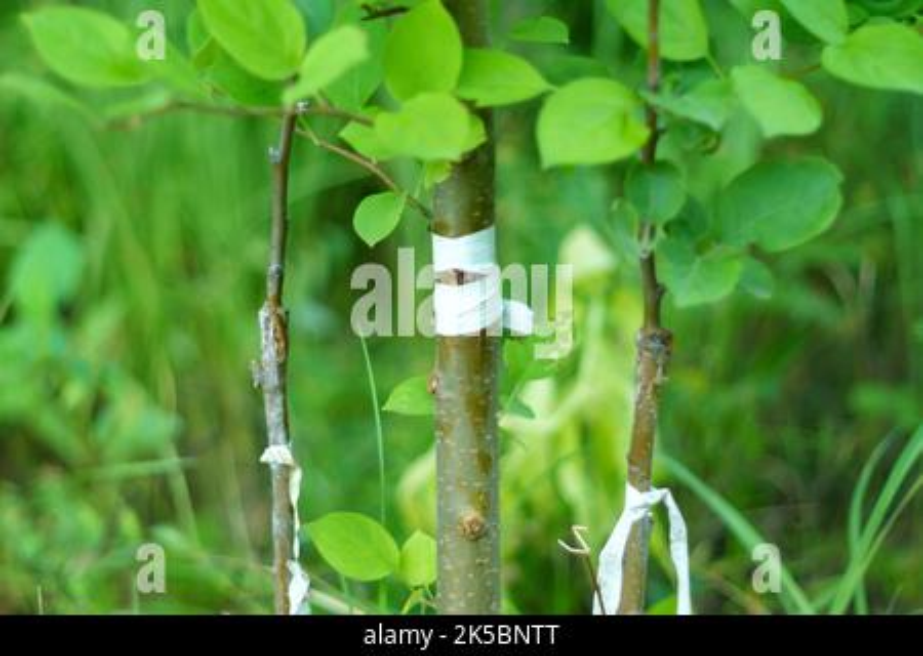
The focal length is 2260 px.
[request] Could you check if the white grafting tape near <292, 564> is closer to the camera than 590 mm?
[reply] no
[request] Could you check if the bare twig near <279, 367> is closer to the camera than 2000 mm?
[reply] yes
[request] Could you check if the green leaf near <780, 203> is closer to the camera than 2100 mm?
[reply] yes
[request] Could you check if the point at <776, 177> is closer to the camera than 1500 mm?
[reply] yes
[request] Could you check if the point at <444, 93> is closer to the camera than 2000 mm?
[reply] yes
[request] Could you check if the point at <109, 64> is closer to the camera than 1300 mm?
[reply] yes
